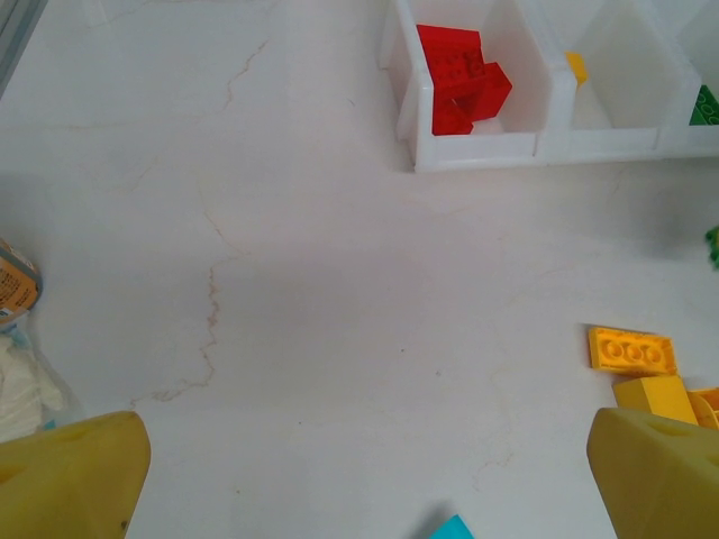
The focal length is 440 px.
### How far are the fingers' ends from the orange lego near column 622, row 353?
About 30.7 centimeters.

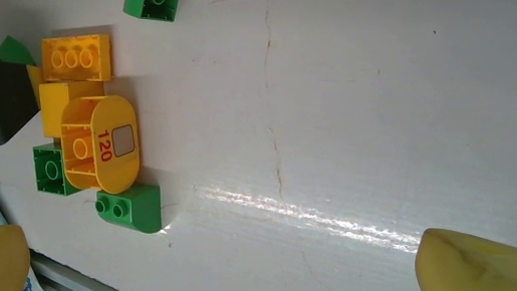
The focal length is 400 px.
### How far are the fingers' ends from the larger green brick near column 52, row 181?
About 21.3 centimeters.

